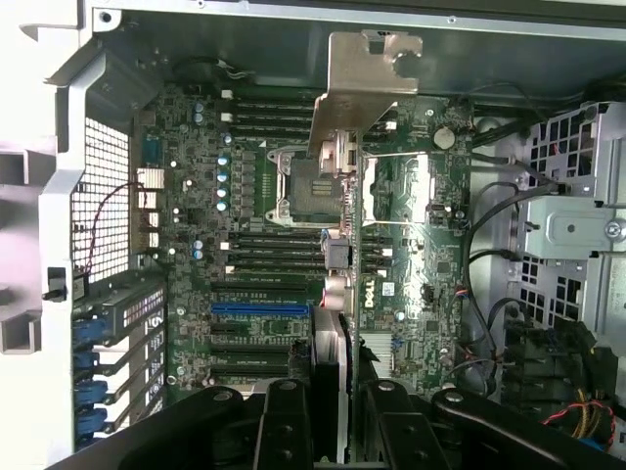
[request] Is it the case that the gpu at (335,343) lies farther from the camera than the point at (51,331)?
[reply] no
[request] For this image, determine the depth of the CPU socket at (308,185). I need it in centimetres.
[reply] 36.0cm
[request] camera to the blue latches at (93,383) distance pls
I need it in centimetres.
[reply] 25.0cm
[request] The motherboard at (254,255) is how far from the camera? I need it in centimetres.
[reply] 36.1cm
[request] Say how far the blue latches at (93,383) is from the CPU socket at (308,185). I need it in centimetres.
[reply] 22.9cm
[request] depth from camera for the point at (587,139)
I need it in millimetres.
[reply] 303mm
